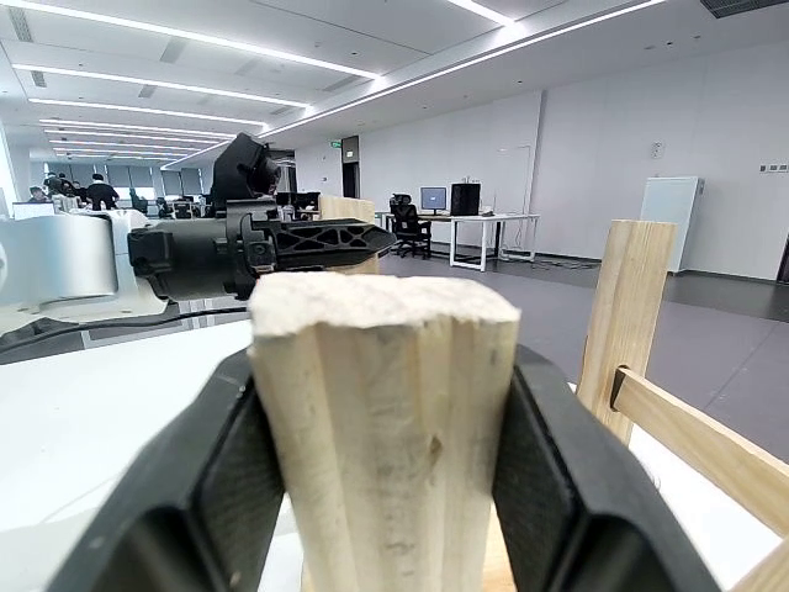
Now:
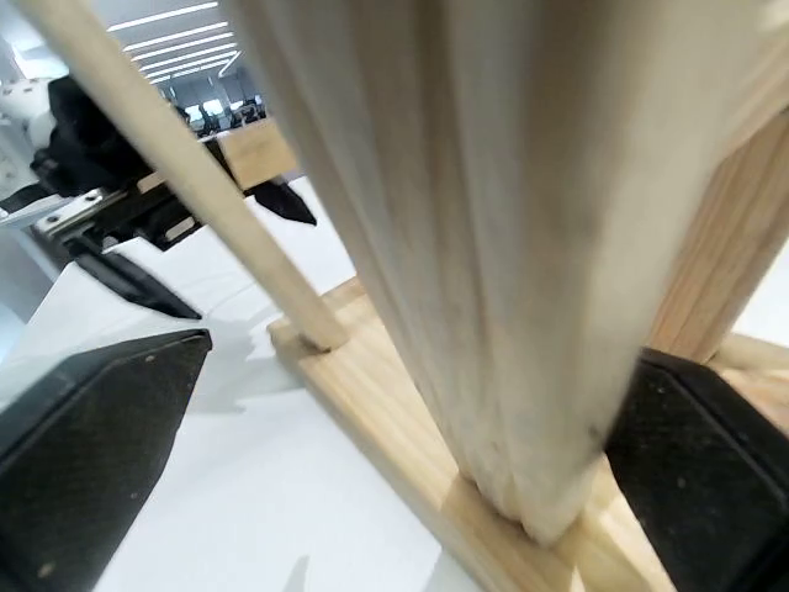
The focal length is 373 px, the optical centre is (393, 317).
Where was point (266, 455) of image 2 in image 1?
out of view
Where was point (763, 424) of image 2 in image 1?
on the gripper
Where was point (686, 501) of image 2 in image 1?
on the gripper
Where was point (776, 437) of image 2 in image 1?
on the gripper
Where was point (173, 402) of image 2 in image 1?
on the gripper
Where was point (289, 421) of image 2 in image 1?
out of view
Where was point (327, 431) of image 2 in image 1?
out of view
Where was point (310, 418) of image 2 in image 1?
out of view
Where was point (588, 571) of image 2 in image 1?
out of view
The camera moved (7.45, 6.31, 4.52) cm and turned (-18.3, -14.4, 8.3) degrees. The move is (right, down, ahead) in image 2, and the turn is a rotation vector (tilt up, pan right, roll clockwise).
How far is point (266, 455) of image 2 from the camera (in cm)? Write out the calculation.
In image 1: out of view, so can't triangulate
Depth ≈ 18.8 cm
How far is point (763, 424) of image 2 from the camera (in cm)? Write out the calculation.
In image 1: it moves with the camera, so can't triangulate
Depth ≈ 5.5 cm
